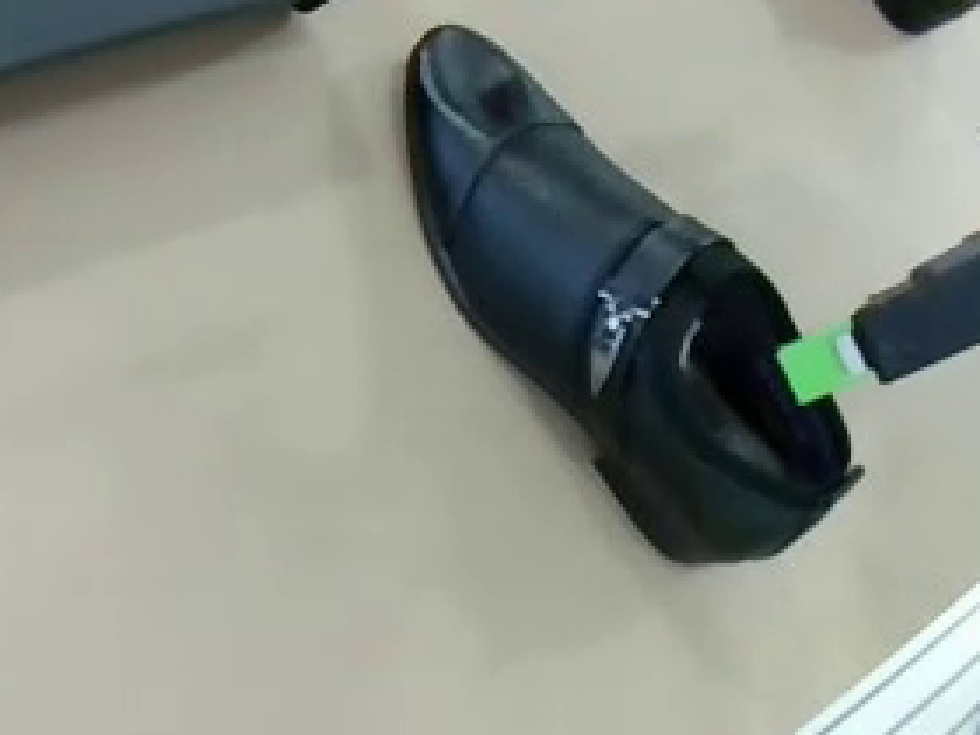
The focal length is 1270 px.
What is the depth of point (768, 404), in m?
0.50
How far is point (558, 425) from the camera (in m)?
0.56
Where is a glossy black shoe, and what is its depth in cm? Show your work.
Location: (614, 302)
Endpoints: (414, 55), (807, 529)
Apparent size = √((807 − 414)² + (529 − 55)²) = 616 px
Real size ≈ 26.6 cm
Depth = focal length × real size / apparent size = 1270 × 26.6 / 616 = 54.8 cm
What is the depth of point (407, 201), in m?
0.56
